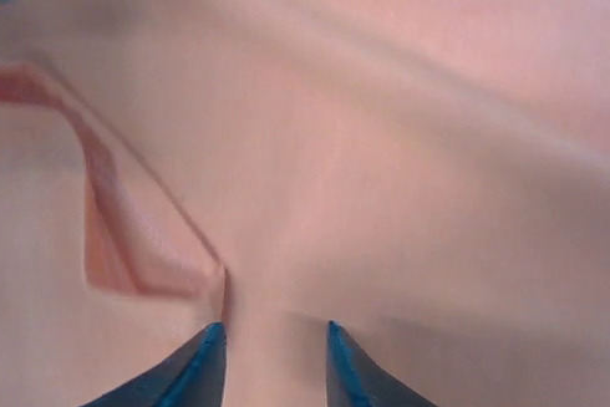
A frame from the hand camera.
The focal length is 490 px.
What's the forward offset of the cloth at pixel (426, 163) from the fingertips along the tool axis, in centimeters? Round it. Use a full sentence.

Along the gripper's pointing direction, the cloth at pixel (426, 163) lies ahead of the fingertips by 5 centimeters.

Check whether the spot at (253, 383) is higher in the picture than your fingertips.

No.

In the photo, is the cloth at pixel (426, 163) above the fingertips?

Yes.

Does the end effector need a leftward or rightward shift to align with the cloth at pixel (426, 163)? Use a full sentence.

Measured against the claw, the cloth at pixel (426, 163) lies right.

